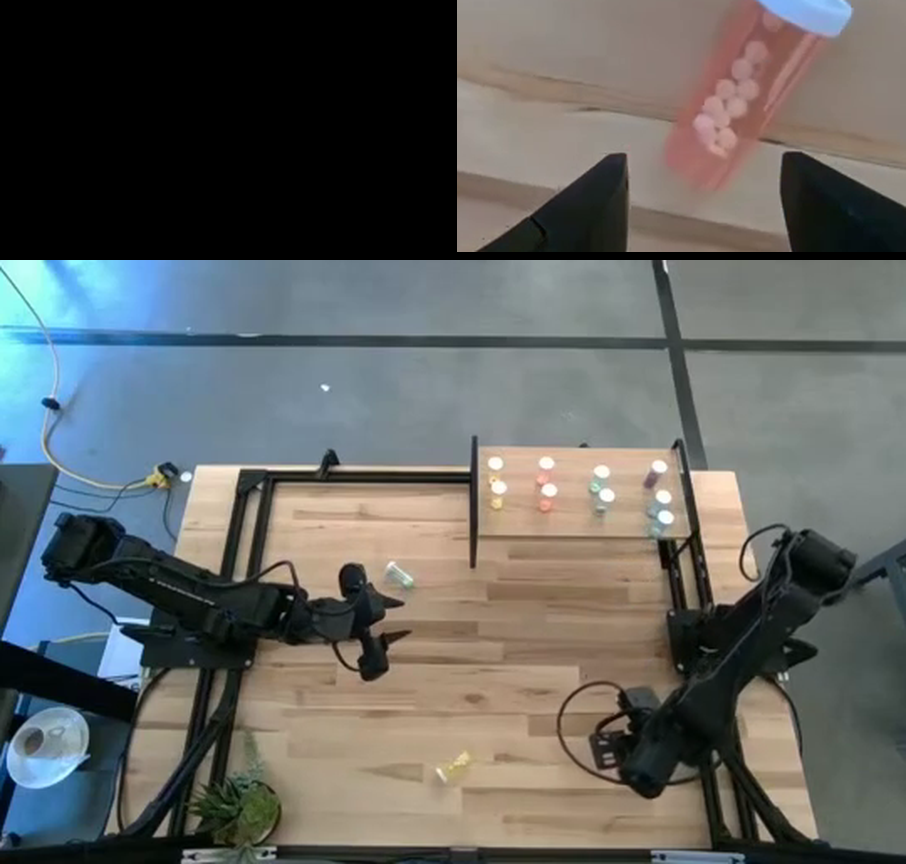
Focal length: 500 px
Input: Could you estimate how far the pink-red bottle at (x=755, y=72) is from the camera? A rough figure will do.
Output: 15 centimetres.
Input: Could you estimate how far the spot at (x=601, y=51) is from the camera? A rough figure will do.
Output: 15 centimetres.
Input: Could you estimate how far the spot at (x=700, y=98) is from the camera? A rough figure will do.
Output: 15 centimetres.
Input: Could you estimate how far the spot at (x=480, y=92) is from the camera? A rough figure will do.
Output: 16 centimetres.
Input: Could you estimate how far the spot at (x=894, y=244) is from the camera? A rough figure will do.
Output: 7 centimetres.
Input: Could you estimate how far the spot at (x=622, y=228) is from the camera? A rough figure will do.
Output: 10 centimetres.
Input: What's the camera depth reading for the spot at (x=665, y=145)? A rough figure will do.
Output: 16 centimetres.
